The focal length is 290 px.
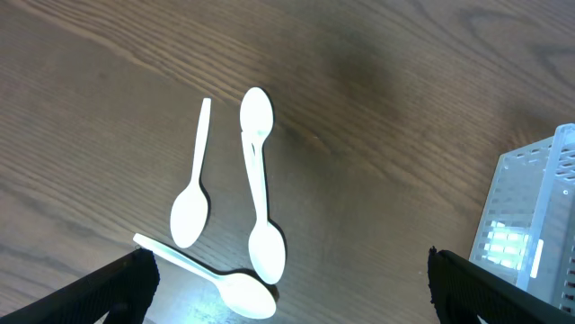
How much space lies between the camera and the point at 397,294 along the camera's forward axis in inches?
12.62

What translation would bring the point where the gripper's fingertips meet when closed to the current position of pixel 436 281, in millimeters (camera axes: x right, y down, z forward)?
(47, 4, -4)

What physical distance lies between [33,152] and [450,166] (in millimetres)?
482

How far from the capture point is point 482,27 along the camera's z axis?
1.270ft

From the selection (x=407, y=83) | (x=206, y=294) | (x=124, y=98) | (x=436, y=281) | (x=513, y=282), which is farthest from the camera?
(x=407, y=83)

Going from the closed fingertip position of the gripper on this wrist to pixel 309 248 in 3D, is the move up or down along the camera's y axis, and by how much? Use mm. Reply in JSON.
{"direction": "down", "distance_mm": 62}

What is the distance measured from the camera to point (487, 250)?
1.022 feet

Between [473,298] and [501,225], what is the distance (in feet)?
0.96

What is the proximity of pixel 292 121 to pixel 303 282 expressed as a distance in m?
0.18

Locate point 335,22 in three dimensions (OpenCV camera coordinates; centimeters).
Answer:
(5.9, -18.1, 37.5)

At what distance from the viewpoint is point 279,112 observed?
349mm

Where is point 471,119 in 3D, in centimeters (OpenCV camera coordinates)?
(22.7, -5.4, 36.3)

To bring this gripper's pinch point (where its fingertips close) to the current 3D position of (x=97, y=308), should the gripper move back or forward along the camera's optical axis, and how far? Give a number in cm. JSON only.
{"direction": "back", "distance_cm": 2.7}

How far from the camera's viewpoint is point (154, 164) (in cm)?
32.9

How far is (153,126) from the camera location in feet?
1.10

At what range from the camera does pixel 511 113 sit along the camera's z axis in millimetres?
368

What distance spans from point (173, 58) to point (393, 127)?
280 mm

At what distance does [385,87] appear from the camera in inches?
14.30

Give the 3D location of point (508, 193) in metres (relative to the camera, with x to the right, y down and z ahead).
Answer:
(0.239, 0.034, 0.316)

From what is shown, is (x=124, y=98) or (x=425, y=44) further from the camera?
(x=425, y=44)

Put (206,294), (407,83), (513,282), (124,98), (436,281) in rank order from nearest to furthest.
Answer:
(436,281) < (513,282) < (206,294) < (124,98) < (407,83)

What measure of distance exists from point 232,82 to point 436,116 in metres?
0.25

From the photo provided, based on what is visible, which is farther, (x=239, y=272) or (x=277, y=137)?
(x=277, y=137)

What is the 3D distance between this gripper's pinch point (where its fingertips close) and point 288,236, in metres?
0.23

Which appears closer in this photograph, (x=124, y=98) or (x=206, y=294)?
(x=206, y=294)

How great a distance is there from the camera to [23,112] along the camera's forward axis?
0.33 metres

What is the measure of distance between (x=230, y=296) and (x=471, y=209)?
0.960ft
